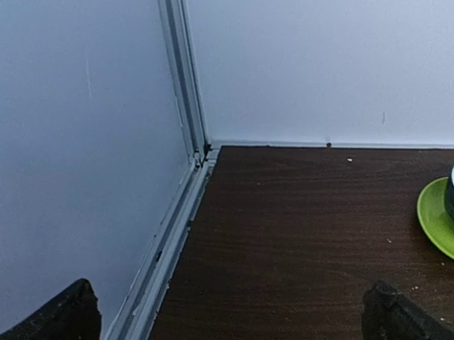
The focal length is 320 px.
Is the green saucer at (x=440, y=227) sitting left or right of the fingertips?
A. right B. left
A.
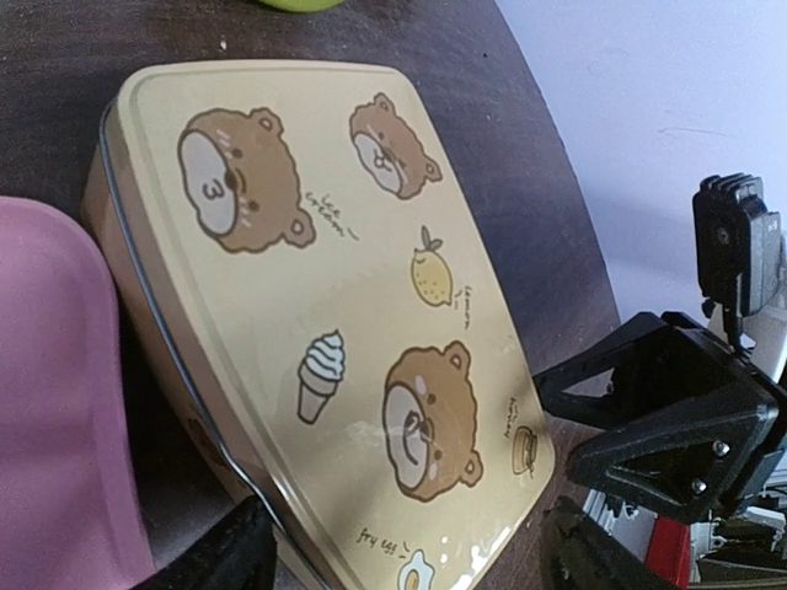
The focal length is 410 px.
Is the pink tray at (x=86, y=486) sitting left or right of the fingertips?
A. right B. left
B.
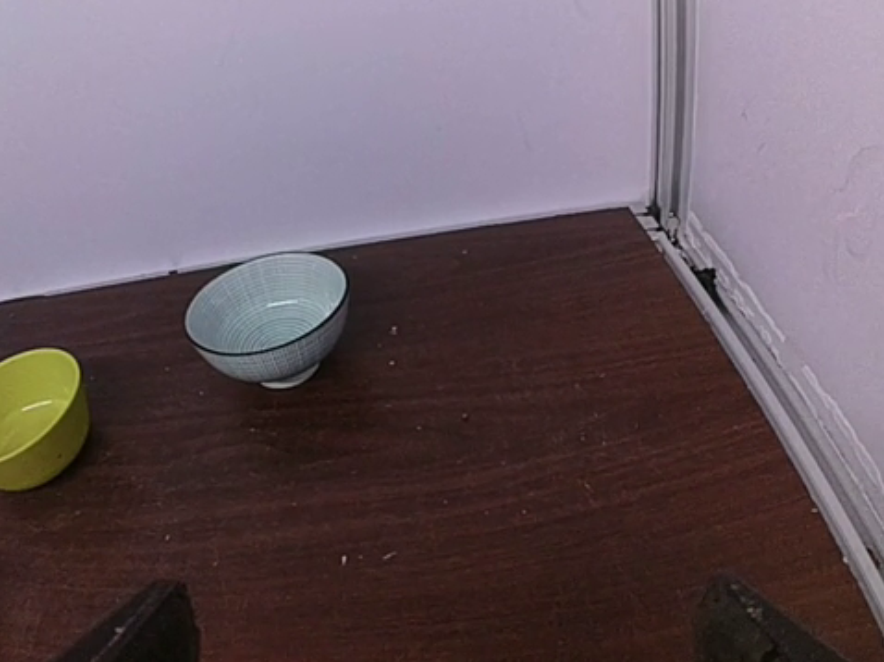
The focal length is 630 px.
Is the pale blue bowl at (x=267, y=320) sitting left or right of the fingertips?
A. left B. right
A.
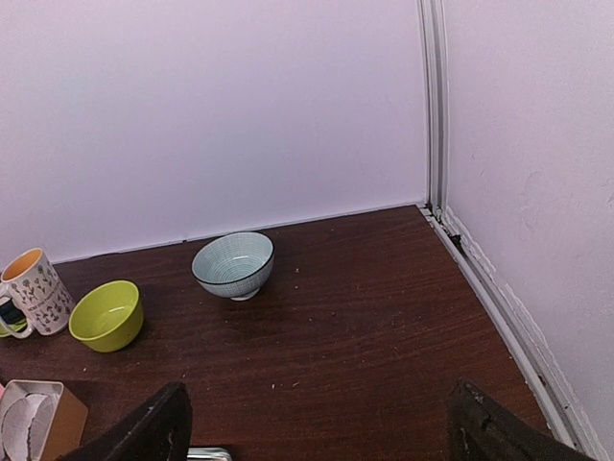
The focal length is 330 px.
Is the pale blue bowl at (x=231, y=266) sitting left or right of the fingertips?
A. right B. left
B.
